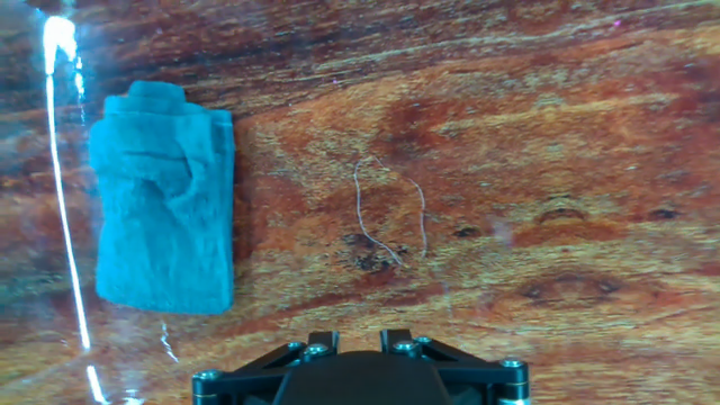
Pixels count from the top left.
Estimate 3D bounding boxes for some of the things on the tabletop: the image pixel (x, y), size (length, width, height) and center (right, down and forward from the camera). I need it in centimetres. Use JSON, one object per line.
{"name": "folded blue cloth", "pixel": [162, 162], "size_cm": [19.7, 11.5, 5.9], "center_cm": [-16.7, -0.4, 44.9]}

